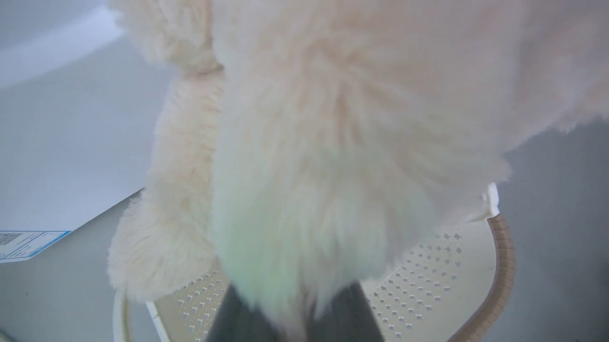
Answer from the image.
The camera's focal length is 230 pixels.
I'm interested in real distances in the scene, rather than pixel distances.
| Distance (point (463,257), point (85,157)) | 385 millimeters. |
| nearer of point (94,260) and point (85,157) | Point (85,157). |
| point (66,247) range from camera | 335 millimeters. |
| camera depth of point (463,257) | 216 millimeters. |
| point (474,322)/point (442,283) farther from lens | Point (442,283). |
